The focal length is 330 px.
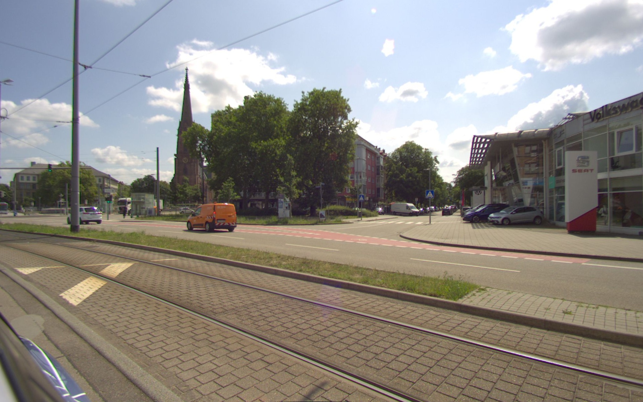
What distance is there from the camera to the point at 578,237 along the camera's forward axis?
16884mm

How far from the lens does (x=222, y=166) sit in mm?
53087

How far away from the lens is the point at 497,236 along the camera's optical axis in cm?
1842

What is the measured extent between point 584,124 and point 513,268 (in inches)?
732

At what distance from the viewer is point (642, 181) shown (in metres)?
18.7

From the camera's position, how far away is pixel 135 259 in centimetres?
983

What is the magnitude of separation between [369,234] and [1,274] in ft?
58.2

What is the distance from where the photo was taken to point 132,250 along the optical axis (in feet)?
39.3

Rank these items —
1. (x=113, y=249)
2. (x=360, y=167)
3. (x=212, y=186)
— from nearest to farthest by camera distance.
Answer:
(x=113, y=249) → (x=212, y=186) → (x=360, y=167)

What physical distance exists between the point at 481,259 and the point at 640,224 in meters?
16.6

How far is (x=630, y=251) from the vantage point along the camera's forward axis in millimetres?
11408

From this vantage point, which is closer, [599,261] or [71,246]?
[599,261]

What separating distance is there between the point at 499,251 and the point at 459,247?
5.36 ft

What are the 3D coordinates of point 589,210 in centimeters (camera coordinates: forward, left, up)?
(1912, -1561, -62)

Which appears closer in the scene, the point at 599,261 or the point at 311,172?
the point at 599,261

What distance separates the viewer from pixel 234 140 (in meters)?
49.8

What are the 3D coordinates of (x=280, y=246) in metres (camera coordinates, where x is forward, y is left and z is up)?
(13.84, 1.50, -1.88)

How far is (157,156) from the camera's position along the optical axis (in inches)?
1966

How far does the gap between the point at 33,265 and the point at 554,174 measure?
102 ft

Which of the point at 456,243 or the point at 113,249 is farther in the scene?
the point at 456,243

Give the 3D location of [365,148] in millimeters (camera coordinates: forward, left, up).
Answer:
(77839, -11302, 11684)

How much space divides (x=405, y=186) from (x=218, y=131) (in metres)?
41.8

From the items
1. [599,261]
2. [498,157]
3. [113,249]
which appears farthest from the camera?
[498,157]
